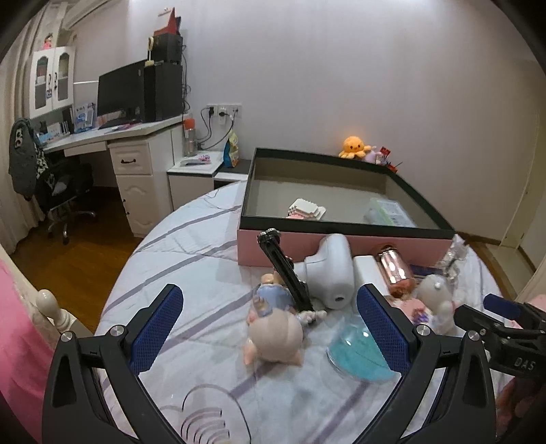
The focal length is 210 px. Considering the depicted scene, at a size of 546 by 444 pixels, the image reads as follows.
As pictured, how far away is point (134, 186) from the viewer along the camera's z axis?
1.026 m

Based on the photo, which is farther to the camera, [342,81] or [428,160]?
[428,160]

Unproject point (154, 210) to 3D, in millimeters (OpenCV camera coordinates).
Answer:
(-679, -84, 1124)

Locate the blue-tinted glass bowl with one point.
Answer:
(355, 355)

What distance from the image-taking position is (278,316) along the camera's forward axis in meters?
0.134

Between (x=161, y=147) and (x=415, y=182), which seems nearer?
(x=161, y=147)

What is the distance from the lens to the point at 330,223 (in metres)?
0.189

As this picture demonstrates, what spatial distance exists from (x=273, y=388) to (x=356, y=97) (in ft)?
4.929

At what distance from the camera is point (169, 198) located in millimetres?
1212

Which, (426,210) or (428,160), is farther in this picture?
(428,160)

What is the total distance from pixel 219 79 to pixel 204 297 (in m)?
1.433

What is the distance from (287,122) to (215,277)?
1.318 m

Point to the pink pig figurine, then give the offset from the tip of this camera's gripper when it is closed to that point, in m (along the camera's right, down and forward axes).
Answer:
(274,332), offset (0.004, 0.035, -0.006)

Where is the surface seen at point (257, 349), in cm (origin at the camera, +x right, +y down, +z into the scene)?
(-0.7, 8.3, 12.2)

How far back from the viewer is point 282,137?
1341 mm

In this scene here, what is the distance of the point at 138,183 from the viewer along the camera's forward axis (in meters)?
1.014

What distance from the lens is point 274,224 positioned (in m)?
0.189

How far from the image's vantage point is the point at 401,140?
122.4cm

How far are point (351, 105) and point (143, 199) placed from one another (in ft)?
4.729

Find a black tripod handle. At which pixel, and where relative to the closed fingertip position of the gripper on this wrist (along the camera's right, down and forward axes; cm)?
(286,273), offset (1.4, 0.0, 1.6)
